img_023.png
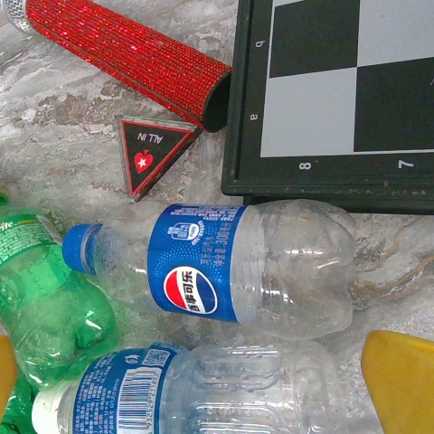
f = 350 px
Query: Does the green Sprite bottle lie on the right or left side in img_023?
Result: left
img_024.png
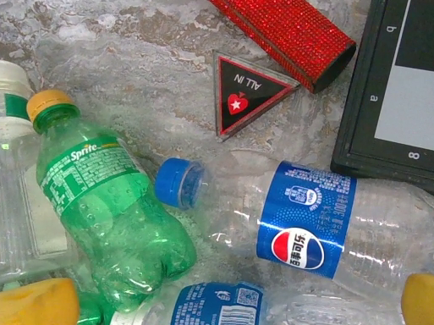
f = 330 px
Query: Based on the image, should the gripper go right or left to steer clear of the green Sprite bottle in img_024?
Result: right
